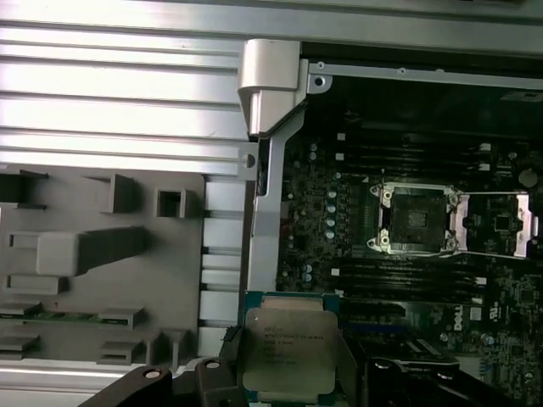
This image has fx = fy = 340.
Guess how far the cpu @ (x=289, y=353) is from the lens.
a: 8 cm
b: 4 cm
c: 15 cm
c
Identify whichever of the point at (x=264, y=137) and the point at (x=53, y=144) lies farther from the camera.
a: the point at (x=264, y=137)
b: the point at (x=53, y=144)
b
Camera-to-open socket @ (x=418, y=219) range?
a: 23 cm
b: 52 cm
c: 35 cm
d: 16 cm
c
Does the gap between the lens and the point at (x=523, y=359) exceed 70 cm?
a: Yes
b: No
b
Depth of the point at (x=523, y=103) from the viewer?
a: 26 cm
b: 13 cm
a
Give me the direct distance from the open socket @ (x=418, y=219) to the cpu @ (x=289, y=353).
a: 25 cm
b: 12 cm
a
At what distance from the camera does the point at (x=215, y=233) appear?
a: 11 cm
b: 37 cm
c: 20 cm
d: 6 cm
b
